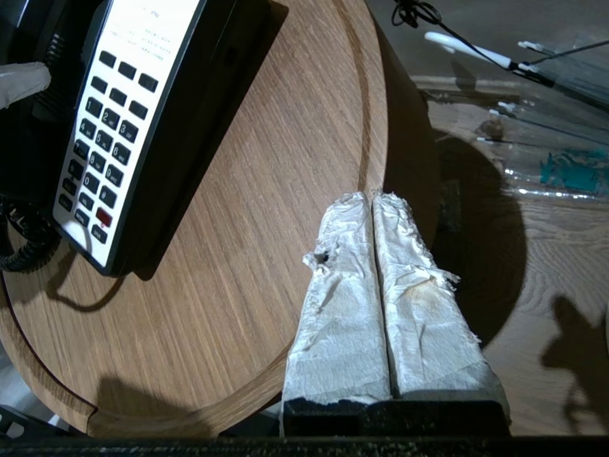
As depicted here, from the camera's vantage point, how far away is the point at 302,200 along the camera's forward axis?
0.250m

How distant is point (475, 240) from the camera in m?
0.749

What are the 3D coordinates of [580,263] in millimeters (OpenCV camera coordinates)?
(469, 60, 657)

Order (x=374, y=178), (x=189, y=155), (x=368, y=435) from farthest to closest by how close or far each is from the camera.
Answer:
(x=189, y=155) > (x=374, y=178) > (x=368, y=435)

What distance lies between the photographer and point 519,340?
69.9 centimetres

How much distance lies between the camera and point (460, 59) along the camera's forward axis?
0.633 meters

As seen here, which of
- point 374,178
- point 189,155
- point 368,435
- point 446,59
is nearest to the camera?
point 368,435

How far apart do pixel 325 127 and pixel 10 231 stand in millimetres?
324

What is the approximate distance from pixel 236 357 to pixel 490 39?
0.529m

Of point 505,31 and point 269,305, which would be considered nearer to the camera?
point 269,305

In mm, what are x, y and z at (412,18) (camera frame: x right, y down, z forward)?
(117, -228, 436)

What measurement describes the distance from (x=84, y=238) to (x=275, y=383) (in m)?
0.169

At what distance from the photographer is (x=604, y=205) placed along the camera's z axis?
2.100 feet

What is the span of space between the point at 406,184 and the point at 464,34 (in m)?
0.412

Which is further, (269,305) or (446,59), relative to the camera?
(446,59)

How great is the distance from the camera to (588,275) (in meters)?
0.649

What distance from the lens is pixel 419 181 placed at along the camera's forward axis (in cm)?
26.8

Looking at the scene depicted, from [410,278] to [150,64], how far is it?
0.231 m

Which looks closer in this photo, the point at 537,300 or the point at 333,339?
the point at 333,339

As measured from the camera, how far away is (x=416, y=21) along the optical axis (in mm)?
446

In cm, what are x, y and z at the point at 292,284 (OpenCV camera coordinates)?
(-0.7, 3.4, 24.7)

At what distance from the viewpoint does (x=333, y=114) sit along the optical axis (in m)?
0.246

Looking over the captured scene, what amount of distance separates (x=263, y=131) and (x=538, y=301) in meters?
0.635
